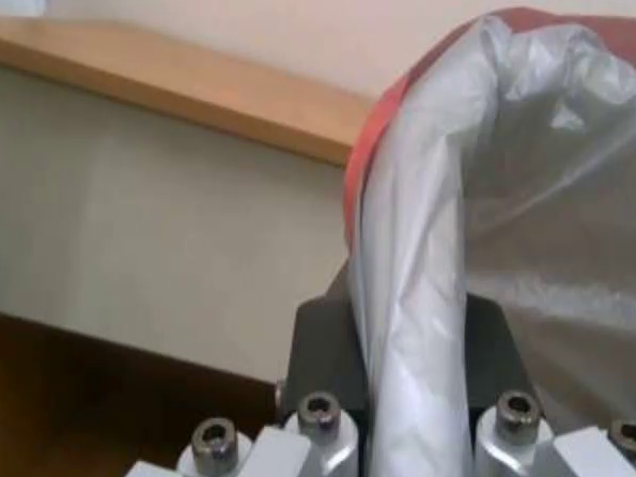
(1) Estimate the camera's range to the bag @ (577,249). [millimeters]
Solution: 143
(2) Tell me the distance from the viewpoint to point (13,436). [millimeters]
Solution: 531
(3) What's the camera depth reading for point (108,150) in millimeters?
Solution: 389
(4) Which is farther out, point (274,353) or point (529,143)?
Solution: point (274,353)
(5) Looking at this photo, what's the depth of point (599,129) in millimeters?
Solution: 122
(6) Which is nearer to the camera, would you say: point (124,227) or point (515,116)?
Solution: point (515,116)
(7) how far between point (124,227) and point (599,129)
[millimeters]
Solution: 352
